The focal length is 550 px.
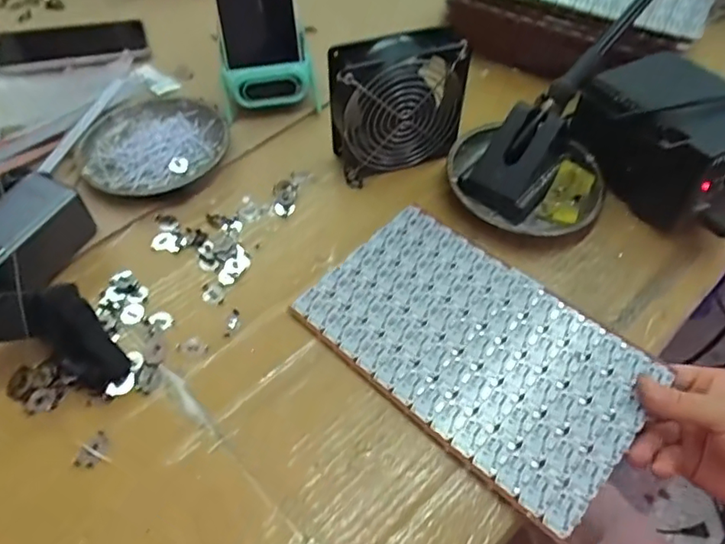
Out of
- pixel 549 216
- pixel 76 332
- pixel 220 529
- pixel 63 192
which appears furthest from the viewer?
pixel 549 216

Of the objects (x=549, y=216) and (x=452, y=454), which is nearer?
(x=452, y=454)

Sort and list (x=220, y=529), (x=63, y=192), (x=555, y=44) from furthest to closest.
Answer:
(x=555, y=44) → (x=63, y=192) → (x=220, y=529)

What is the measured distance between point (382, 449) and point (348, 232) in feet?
0.702

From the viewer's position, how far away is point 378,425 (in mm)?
387

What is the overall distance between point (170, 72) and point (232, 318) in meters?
0.353

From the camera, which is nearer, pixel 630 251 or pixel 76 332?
pixel 76 332

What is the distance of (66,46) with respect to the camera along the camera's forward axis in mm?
689

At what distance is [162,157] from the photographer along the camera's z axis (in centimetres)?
52.8

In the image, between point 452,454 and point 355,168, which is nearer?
point 452,454

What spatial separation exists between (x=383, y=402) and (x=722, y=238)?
1.052ft

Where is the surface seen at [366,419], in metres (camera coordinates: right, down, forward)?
(0.003, 0.105, 0.390)

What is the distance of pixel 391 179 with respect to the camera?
1.763 feet

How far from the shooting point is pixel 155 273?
0.464 metres

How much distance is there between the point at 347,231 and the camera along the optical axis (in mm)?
520

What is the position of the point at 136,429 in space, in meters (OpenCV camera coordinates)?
(-0.158, 0.110, 0.383)

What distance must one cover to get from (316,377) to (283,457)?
6.3cm

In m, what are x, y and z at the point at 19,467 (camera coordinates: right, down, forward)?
(-0.229, 0.131, 0.366)

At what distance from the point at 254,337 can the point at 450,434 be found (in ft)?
0.547

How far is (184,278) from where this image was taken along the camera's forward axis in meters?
0.462

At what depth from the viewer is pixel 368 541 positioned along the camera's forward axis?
1.130 ft

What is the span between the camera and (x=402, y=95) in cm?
48.0

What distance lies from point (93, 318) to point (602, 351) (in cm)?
38.0
